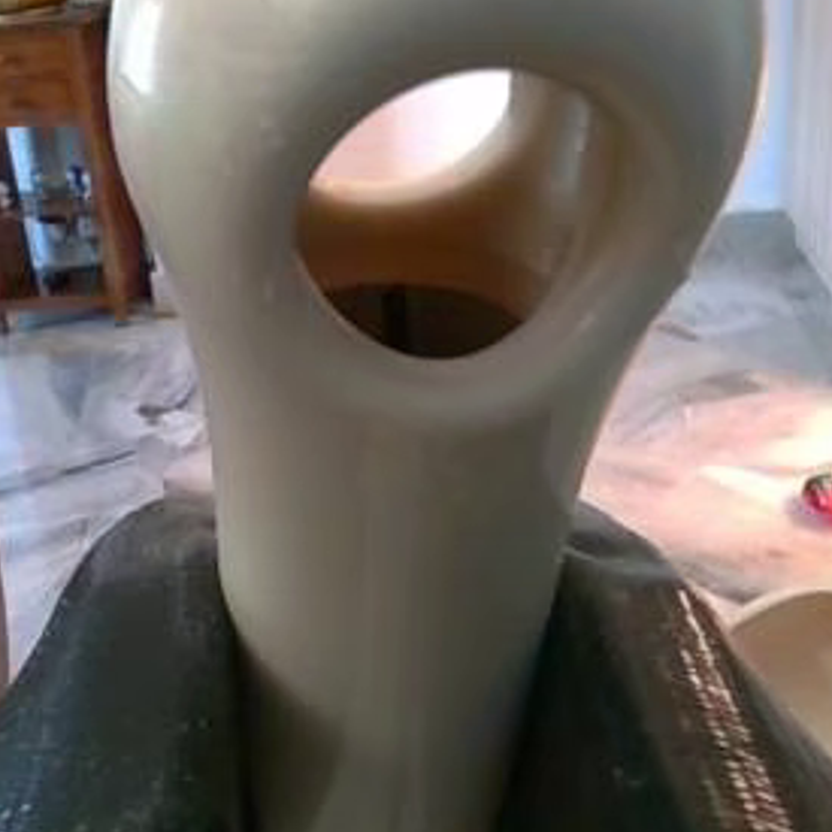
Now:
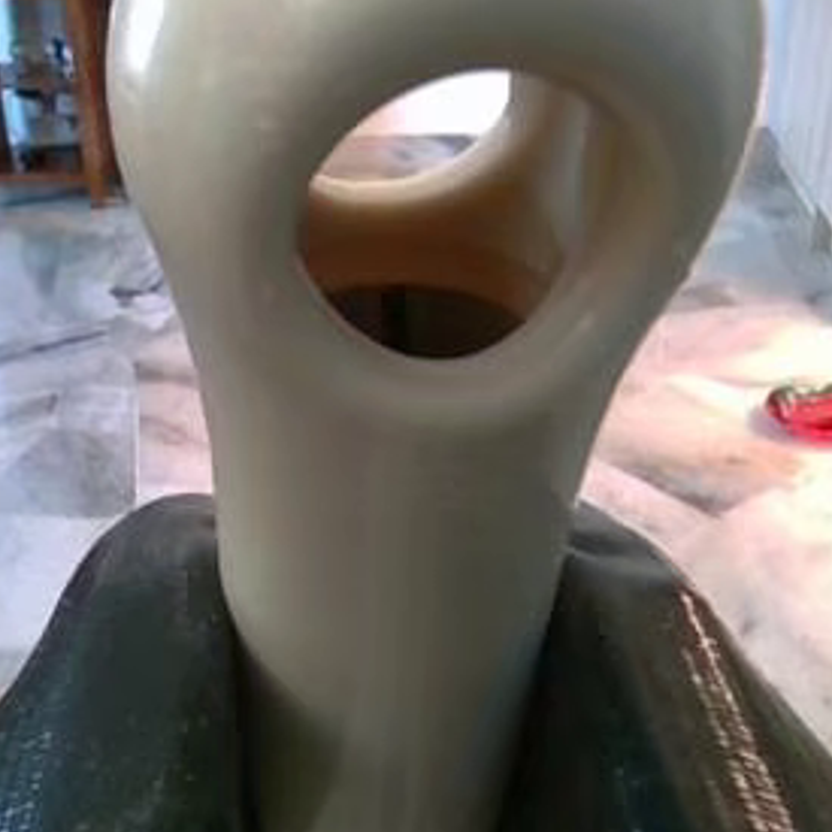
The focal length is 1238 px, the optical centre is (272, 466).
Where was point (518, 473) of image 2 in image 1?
on the gripper
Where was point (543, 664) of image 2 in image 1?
on the gripper
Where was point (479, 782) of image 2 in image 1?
on the gripper
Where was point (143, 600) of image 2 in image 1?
on the gripper
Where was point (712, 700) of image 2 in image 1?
on the gripper
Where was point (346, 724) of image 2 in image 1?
on the gripper
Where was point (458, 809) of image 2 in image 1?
on the gripper
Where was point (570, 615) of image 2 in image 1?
on the gripper
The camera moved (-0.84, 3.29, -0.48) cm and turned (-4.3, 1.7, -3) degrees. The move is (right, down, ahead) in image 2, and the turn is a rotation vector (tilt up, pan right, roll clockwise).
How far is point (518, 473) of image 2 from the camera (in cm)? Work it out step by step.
Match in image 1: it moves with the camera, so can't triangulate
Depth by eye ≈ 6.4 cm
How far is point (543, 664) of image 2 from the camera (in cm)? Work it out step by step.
Match in image 1: it moves with the camera, so can't triangulate
Depth by eye ≈ 7.7 cm
